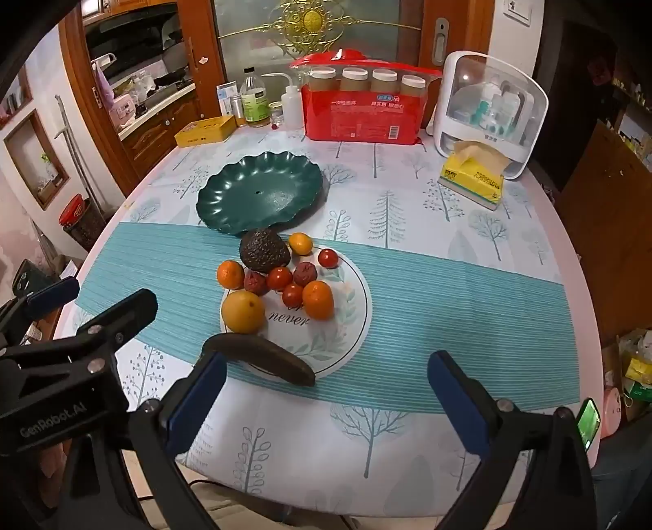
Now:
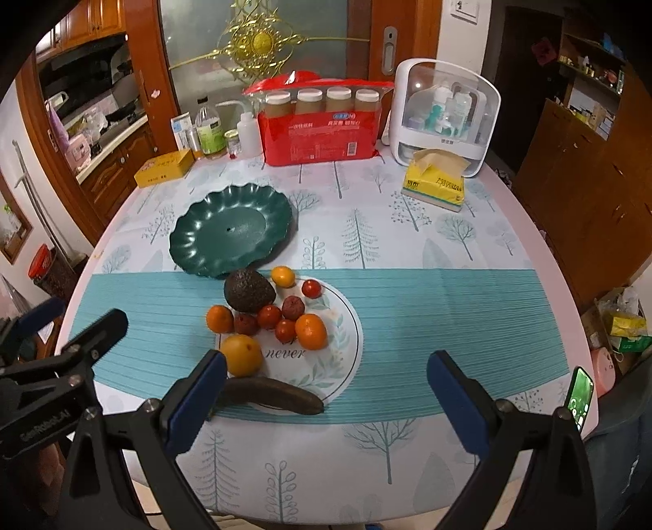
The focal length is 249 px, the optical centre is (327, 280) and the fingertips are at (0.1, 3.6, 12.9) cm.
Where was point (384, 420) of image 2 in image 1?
[376, 407]
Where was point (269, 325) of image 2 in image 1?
[278, 288]
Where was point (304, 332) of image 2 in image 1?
[309, 297]
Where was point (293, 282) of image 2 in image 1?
[310, 250]
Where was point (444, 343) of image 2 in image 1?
[456, 339]
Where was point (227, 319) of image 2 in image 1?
[238, 275]
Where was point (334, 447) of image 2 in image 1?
[317, 425]
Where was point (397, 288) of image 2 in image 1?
[417, 273]
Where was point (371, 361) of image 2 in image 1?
[374, 342]
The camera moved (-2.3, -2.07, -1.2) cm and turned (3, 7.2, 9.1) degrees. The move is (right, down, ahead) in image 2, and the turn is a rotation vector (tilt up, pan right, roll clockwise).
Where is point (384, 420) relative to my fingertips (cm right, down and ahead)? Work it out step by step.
In image 1: (376, 407)
Lens distortion: too large to triangulate
Estimated depth: about 26.2 cm
Right of the camera: about 7.0 cm
Down from the camera: about 16.9 cm
From the fingertips = (right, down, depth) - fingertips = (7.0, 16.9, 26.2) - (0.1, 3.6, 12.9) = (6.9, 13.3, 13.3) cm
Is that point where the fingertips would close? no
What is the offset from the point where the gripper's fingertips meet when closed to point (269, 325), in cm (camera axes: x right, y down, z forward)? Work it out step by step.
In image 1: (278, 288)
Lens distortion: small
With the camera's turn undone = (278, 288) rotated by (-3, -7.2, -9.1) degrees = (247, 312)
Shift in x = 247 - 269 = -22 px
Pixels from centre = 247 - 327 = -80 px
Depth = (focal length * move right - pixels from centre * move ahead) / shift = (249 * (-2.3) - (-80) * (-1.2)) / (-22) = (-572.7 - 96) / (-22) = -668.7 / (-22) = 30.4 cm
Right of the camera: about -7.2 cm
Down from the camera: about 5.7 cm
From the fingertips = (right, down, depth) - fingertips = (-7.2, 5.7, 30.4) - (0.1, 3.6, 12.9) = (-7.3, 2.1, 17.5) cm
Is that point where the fingertips would close? no
